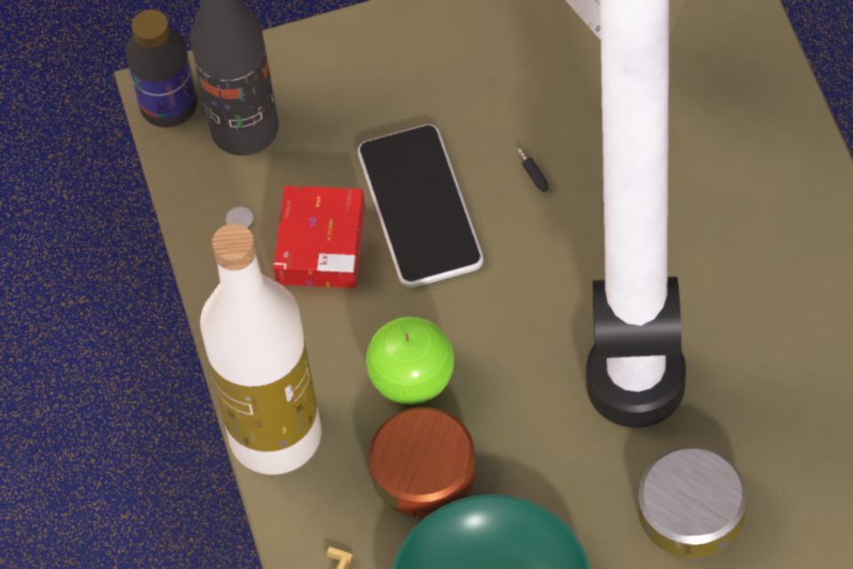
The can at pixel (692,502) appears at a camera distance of 2.3 m.
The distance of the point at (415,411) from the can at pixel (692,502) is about 0.2 m.
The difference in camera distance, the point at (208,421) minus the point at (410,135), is 0.8 m.
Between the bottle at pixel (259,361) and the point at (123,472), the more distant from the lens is the point at (123,472).
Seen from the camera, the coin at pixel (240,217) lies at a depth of 2.5 m.
